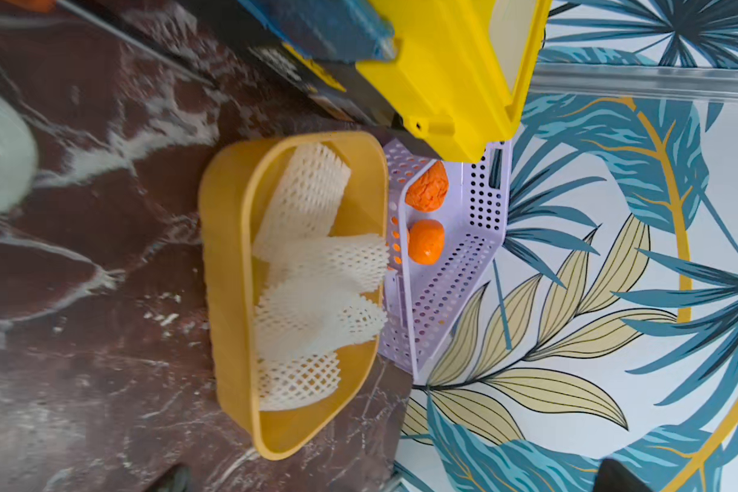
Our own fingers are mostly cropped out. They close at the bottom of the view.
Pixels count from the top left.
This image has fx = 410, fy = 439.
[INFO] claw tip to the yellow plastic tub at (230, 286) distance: 8.2 inches
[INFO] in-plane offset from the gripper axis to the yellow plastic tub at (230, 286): left: 4.3 inches, then down: 2.2 inches
